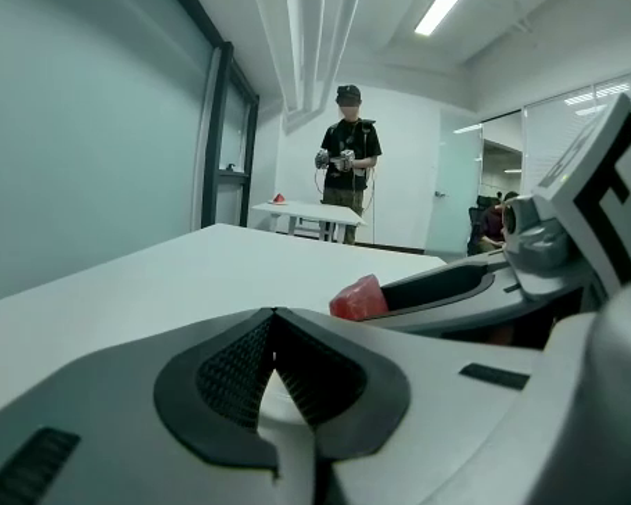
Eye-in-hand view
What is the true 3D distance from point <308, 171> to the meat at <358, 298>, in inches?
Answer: roughly 122.8 inches
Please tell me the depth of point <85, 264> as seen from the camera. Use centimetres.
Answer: That's 44.8 centimetres.
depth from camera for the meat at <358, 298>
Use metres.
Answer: Roughly 0.137 metres from the viewpoint.
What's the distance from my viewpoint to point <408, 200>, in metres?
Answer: 3.183 metres or so.
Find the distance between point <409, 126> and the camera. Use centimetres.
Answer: Roughly 283.0 centimetres from the viewpoint.
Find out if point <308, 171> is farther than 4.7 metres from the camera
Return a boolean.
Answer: false
